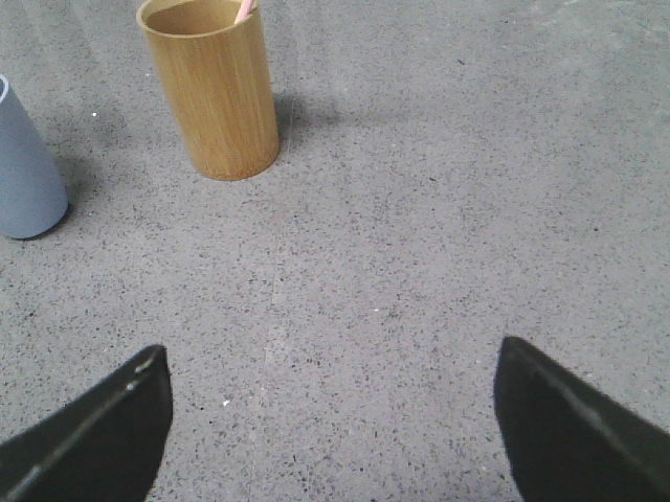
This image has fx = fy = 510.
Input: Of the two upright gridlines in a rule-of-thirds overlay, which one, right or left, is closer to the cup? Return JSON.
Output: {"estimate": "left"}
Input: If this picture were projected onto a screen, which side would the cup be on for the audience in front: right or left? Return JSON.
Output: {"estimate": "left"}
